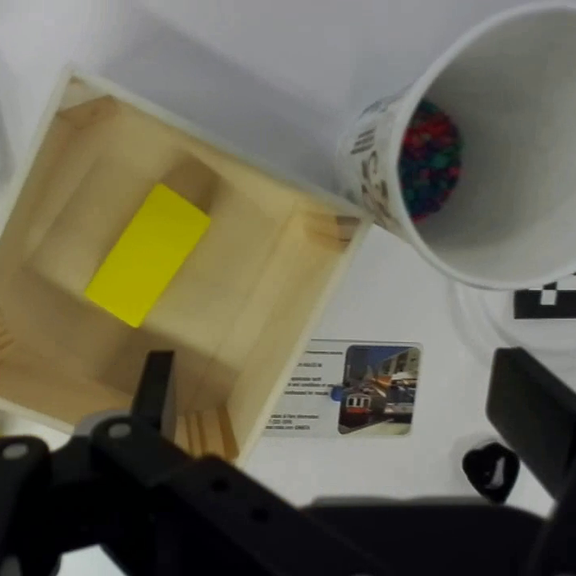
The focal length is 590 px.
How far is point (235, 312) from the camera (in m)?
0.29
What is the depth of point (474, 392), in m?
0.32
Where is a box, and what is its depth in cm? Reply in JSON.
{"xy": [298, 320], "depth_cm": 25.2}
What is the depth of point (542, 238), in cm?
21.3
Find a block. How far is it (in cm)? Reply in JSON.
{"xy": [149, 256], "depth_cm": 25.7}
